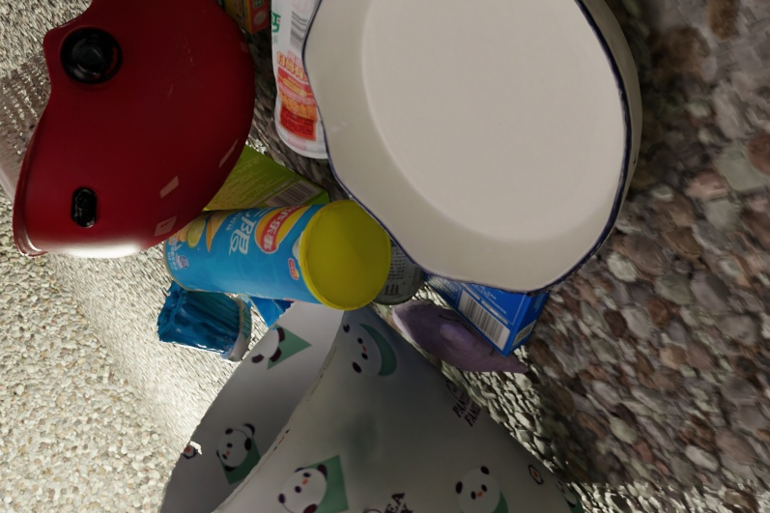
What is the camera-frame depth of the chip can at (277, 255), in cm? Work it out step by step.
Opposite edges: (164, 255), (390, 255)
Real size across the line of sight ≈ 16.7 cm
Size in pixels = 390 - 164 = 226 px
Focal length ≈ 890 px
Distance from the camera = focal length * real size / size in pixels = 890 * 16.7 / 226 = 65.8 cm
